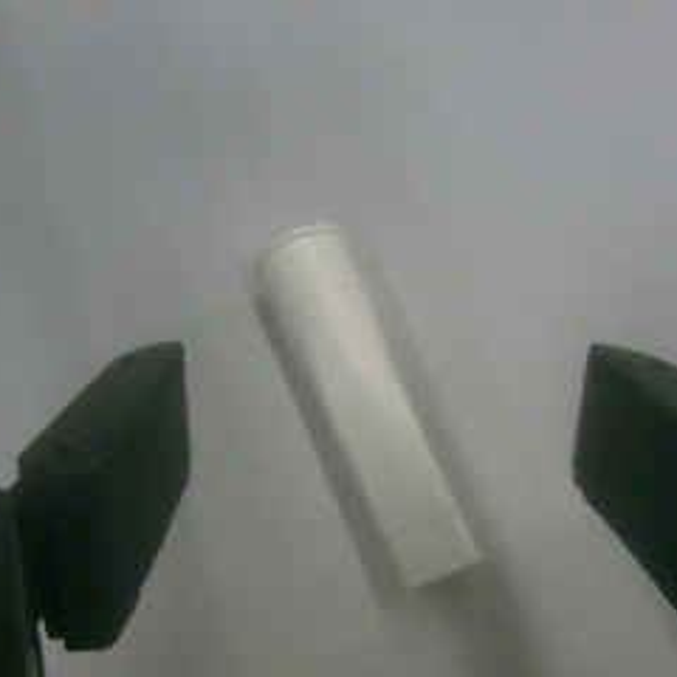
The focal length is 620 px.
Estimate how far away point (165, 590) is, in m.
0.154
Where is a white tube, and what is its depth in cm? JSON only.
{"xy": [317, 294], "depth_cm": 15.1}
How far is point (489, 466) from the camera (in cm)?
15.8
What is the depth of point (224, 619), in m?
0.150
